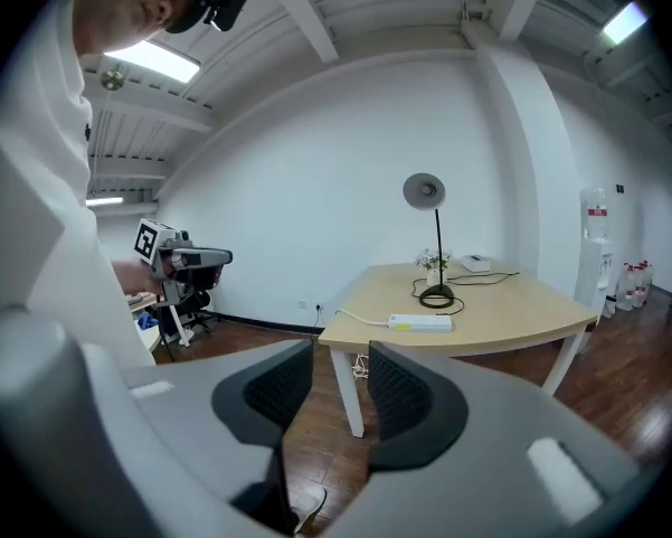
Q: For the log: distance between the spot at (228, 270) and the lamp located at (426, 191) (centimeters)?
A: About 232.8 cm.
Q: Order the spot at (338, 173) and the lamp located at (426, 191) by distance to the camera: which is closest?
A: The lamp located at (426, 191).
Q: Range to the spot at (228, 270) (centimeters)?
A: About 202.8 cm.
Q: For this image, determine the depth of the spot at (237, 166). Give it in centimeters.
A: About 158.0 cm.
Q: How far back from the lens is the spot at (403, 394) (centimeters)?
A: About 7.0 cm.
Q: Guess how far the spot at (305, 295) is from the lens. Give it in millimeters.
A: About 1696 mm.
